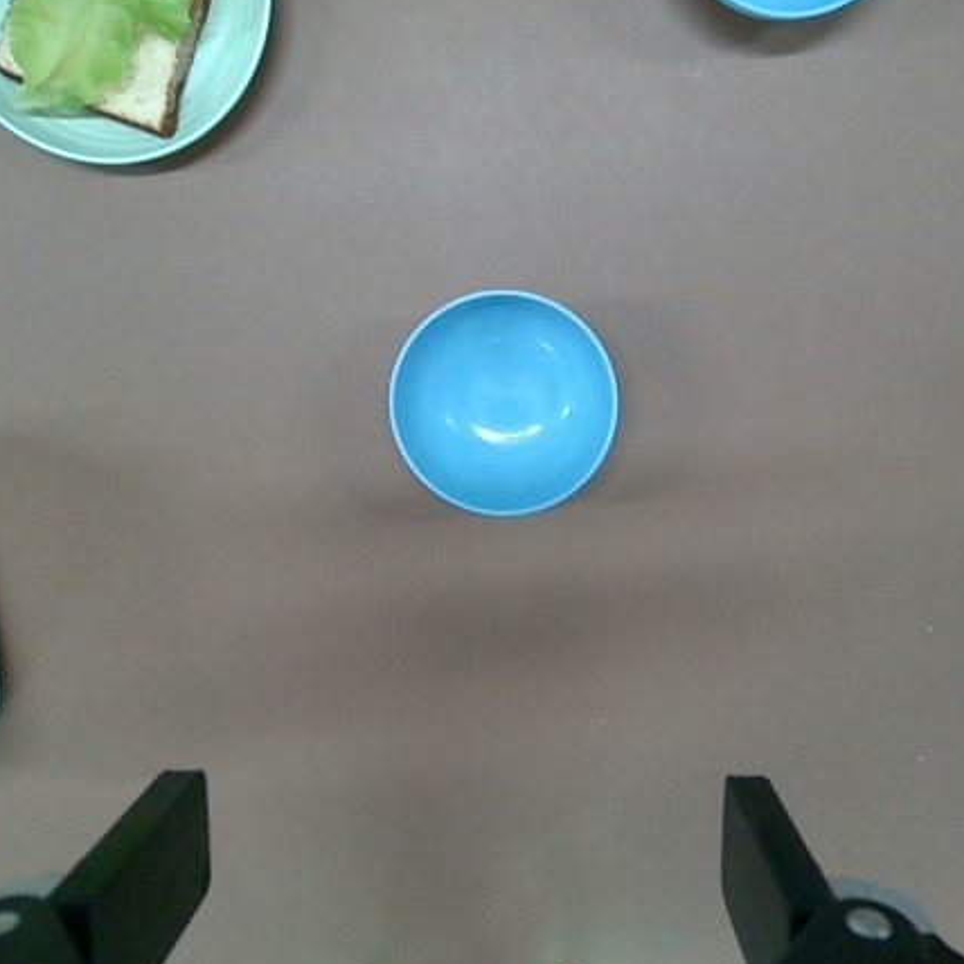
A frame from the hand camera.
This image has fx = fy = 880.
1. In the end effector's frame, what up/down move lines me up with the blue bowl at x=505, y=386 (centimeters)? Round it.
up: 8
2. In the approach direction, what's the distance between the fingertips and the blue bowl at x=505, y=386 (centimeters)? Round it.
39
